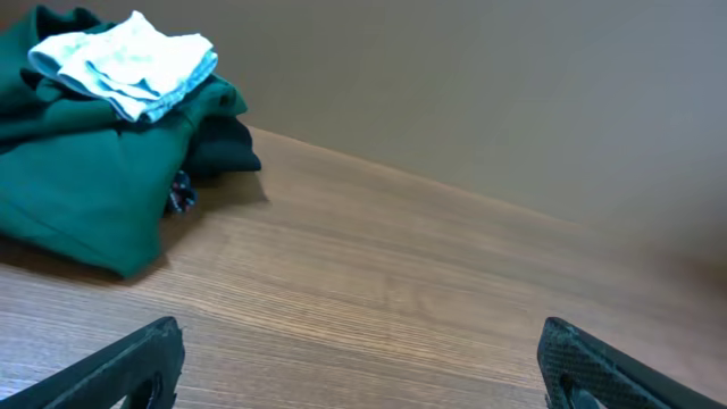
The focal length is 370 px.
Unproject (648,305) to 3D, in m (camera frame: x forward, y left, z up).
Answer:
(0.513, -0.399, -0.140)

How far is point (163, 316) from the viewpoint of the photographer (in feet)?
0.89

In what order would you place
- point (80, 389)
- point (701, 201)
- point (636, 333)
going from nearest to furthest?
1. point (80, 389)
2. point (636, 333)
3. point (701, 201)

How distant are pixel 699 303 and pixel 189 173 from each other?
2.452 ft

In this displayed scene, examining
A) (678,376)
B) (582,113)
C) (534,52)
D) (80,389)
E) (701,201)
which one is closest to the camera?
(80,389)

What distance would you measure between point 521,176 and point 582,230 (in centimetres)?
16.0

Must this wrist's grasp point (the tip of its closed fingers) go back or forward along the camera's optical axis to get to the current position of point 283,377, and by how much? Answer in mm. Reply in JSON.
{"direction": "forward", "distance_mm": 165}

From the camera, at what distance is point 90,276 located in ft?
0.91

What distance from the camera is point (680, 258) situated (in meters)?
0.71

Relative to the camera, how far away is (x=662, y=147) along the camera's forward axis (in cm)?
60.7

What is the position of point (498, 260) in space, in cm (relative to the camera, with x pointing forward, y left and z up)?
(48.5, -17.6, -7.3)

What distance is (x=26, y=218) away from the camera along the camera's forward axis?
25.4cm

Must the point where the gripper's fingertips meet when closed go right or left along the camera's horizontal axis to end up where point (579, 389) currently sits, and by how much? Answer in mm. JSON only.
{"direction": "right", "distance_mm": 49}

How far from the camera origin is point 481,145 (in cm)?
61.2

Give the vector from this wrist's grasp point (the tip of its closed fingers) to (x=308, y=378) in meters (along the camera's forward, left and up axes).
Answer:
(0.170, 0.039, -0.091)

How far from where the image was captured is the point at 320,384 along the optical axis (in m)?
0.26

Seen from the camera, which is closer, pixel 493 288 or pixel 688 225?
pixel 493 288

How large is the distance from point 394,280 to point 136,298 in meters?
0.23

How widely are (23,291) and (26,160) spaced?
0.315ft

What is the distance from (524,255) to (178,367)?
510mm

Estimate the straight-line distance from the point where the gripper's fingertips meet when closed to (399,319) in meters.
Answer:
0.26

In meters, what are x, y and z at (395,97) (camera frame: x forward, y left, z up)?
(0.574, -0.049, 0.169)

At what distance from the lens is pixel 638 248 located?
2.243 feet

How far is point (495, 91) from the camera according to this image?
56.6 centimetres

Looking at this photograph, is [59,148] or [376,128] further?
[376,128]

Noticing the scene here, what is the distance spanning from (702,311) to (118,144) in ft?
2.56
